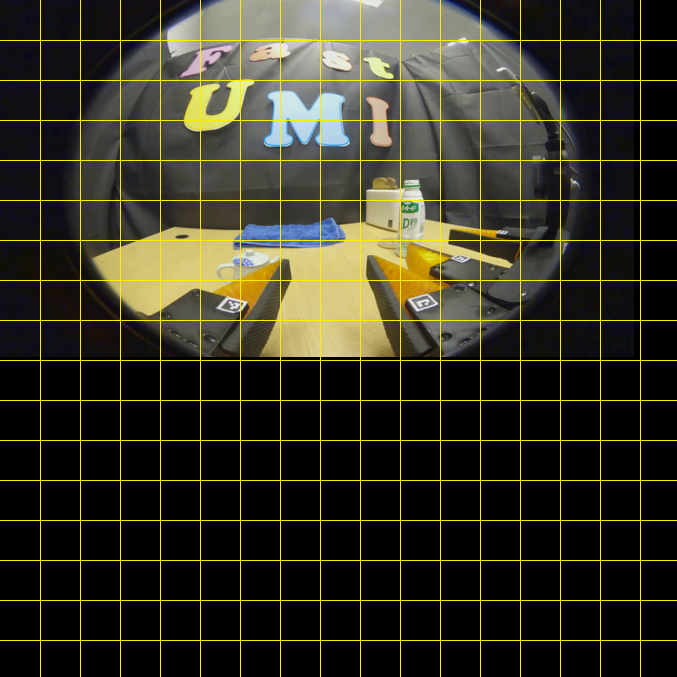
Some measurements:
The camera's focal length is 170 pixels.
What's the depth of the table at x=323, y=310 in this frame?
18.5 cm.

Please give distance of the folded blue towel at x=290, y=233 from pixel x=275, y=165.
32.6 cm.

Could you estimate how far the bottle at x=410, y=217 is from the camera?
31.8 cm.

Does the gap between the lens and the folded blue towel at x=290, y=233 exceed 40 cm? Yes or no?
Yes.

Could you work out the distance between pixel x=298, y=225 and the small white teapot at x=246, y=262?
42.9 cm.

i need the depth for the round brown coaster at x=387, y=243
46.0 cm.

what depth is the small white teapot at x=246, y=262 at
23.4 cm.

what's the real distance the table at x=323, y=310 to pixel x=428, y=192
85.5 cm.

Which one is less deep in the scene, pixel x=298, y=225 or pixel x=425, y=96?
Pixel x=298, y=225.

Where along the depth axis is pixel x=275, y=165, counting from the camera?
70.0 cm.

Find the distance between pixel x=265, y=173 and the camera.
69.0 cm.

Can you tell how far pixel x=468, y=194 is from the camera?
59.3 cm.

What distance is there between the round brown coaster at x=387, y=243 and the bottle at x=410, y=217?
19.6 cm.

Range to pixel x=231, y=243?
49.0 cm.

